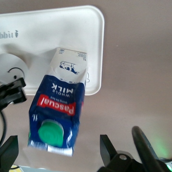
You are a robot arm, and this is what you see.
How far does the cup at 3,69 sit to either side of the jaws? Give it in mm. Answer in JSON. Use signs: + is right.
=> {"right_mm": -121}
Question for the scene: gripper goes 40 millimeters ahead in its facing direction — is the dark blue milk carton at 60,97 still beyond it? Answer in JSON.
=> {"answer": true}
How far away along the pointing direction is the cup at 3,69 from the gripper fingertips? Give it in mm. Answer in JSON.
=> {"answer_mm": 132}
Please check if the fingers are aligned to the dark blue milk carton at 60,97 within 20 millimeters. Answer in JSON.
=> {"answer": false}
